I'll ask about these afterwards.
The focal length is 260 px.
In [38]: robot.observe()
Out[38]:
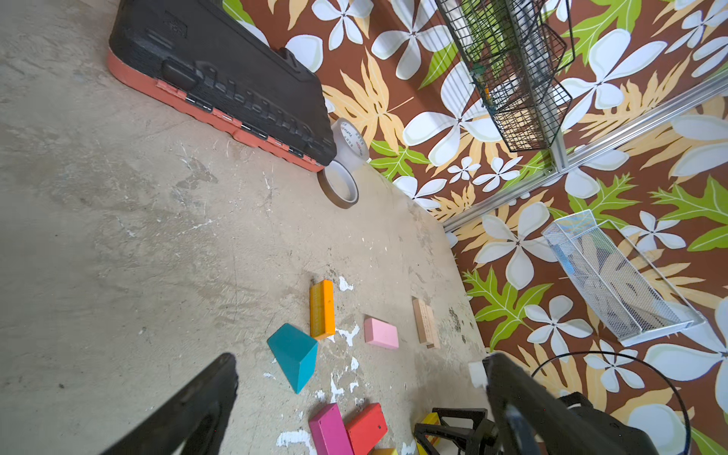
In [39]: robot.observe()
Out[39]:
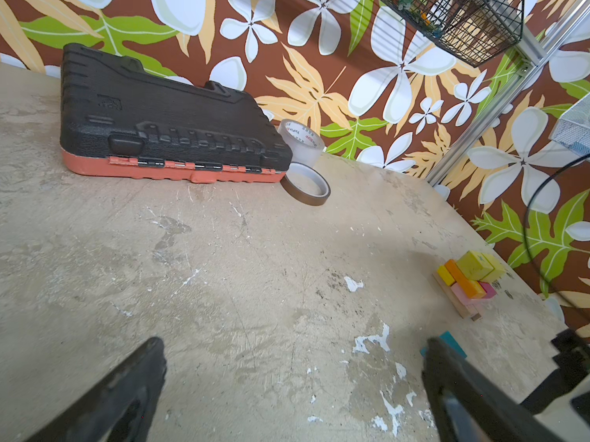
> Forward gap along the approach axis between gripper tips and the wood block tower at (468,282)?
23.3 cm
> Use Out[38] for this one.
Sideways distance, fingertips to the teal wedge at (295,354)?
6.2 cm to the left
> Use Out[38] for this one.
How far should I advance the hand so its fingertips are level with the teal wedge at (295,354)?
10.5 cm
